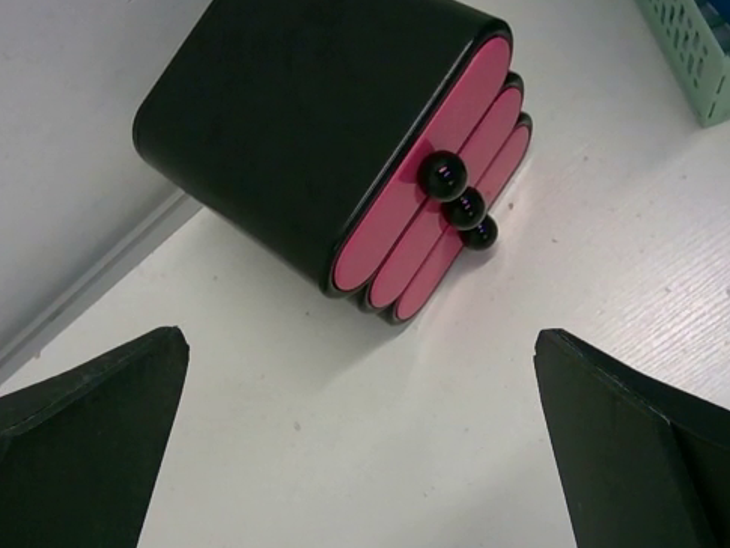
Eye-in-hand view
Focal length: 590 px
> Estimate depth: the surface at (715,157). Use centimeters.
43.2 cm.
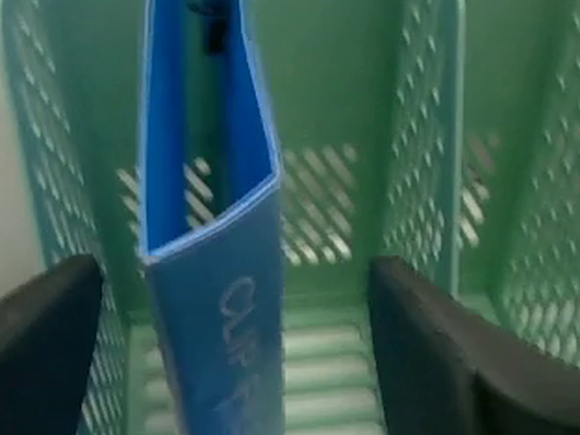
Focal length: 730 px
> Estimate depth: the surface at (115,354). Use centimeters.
40.9 cm.
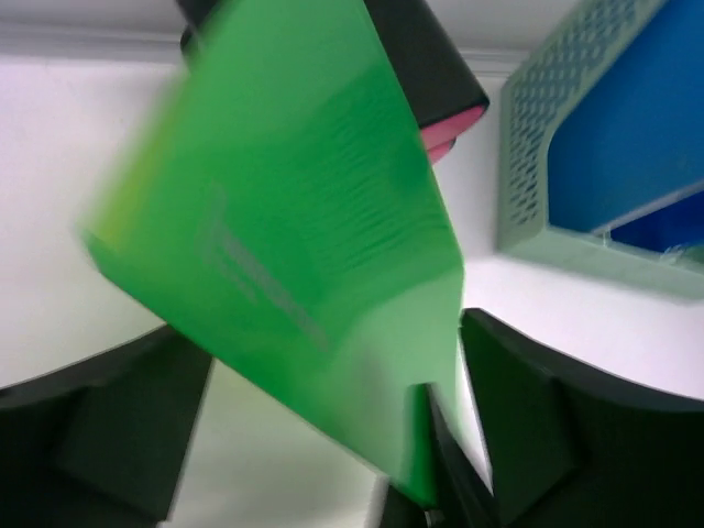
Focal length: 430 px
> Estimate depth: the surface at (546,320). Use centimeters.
51.8 cm.
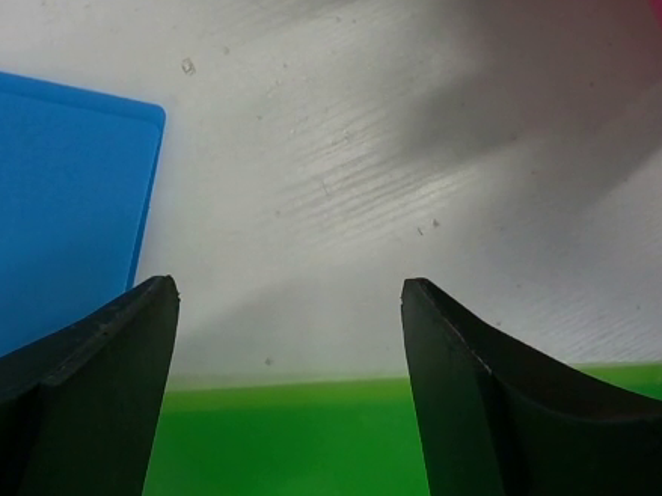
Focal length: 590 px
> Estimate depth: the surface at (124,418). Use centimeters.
11.1 cm.
